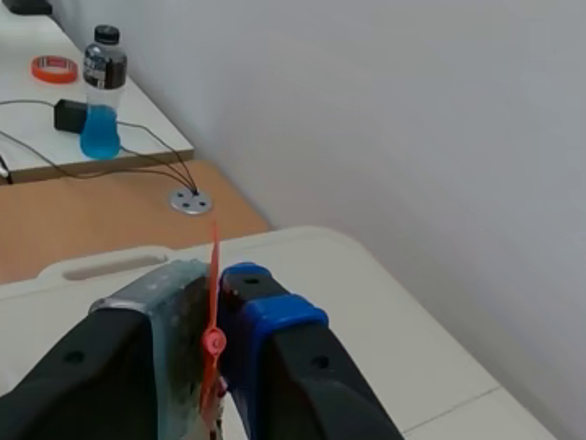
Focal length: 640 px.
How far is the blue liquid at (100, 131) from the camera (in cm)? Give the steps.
Physical span ≈ 9.1 cm
Edges: (100, 106), (100, 158)
Span in pixels = 158 − 106 = 52 px
Distance from the camera = focal length × physical span / span in pixels = 640 × 9.1 / 52 = 112.0 cm
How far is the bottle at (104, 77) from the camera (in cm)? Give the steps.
Physical span ≈ 22.8 cm
Edges: (102, 159), (106, 27)
Span in pixels = √((106 − 102)² + (159 − 27)²) = 132 px
Distance from the camera = focal length × physical span / span in pixels = 640 × 22.8 / 132 = 110.5 cm
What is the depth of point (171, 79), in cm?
126.8
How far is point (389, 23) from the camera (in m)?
0.791
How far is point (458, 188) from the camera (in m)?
0.764
